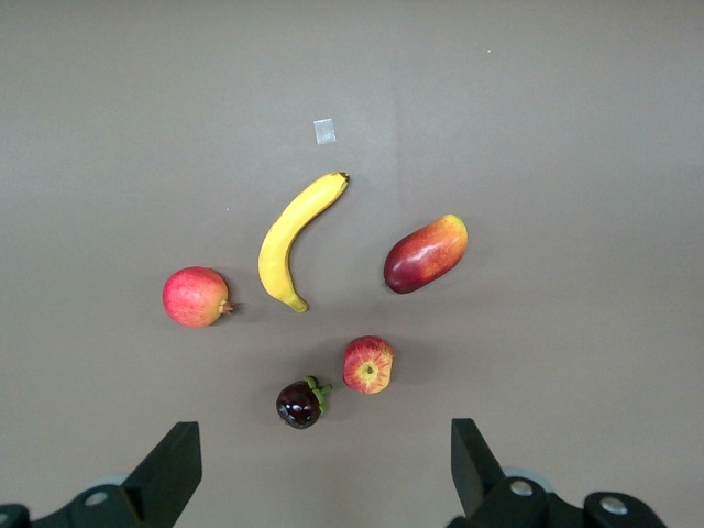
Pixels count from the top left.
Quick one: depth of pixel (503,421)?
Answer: 59.9 cm
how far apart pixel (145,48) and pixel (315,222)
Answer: 30.4 cm
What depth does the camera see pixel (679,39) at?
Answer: 52.3 cm
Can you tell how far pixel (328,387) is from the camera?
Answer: 58.8 cm
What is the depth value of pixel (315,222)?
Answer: 56.2 cm
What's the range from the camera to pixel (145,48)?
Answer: 53.2 cm
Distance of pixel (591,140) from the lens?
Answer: 54.2 cm
